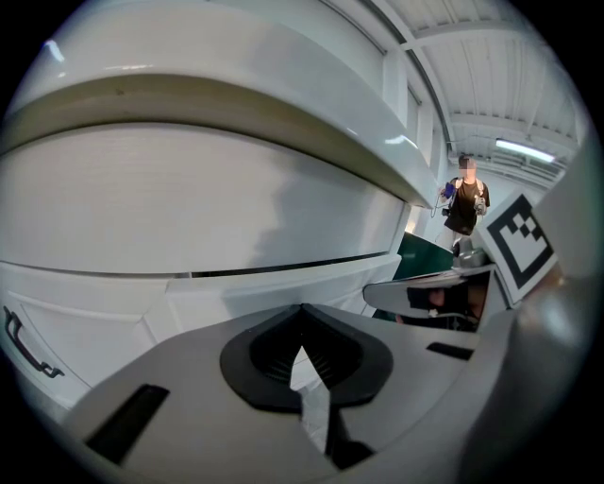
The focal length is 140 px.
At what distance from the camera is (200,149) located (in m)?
0.065

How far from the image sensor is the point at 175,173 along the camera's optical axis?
0.204 feet

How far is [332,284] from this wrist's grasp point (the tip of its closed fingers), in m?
0.029

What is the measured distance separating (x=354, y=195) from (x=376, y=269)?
0.091 meters

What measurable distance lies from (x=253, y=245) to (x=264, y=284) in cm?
3.0

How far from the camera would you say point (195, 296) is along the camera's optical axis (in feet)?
0.250

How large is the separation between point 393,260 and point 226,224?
20.9 cm

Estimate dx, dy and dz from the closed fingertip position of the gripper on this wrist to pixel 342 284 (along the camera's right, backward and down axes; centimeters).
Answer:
(3.3, -2.2, -1.0)

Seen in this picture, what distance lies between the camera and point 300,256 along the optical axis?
121 mm

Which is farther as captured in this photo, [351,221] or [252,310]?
[351,221]

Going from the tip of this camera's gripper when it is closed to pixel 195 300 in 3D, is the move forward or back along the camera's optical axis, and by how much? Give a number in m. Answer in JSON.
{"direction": "back", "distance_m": 0.034}

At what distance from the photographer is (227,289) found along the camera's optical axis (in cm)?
8.9

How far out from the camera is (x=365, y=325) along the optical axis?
7.3 cm

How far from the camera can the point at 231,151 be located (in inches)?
2.98

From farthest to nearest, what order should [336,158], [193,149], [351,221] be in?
1. [351,221]
2. [336,158]
3. [193,149]

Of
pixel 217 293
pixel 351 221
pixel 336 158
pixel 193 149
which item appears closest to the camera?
pixel 193 149

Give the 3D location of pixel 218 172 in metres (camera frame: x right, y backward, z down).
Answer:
(-0.050, -0.076, -0.041)

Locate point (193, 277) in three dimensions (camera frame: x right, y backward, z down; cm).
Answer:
(-7.6, -8.7, 2.8)

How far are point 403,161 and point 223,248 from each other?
160 millimetres

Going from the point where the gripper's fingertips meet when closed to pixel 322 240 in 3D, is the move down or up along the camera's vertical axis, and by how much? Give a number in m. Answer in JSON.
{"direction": "up", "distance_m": 0.052}

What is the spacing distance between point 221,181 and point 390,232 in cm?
23.4

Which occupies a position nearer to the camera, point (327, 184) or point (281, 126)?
point (281, 126)

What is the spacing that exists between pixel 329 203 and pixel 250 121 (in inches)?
3.35

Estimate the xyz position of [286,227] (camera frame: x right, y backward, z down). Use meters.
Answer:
(-0.010, -0.109, -0.009)

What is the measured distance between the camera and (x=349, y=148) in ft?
0.256

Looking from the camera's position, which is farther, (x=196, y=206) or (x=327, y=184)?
(x=327, y=184)

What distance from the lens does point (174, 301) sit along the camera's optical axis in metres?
0.069
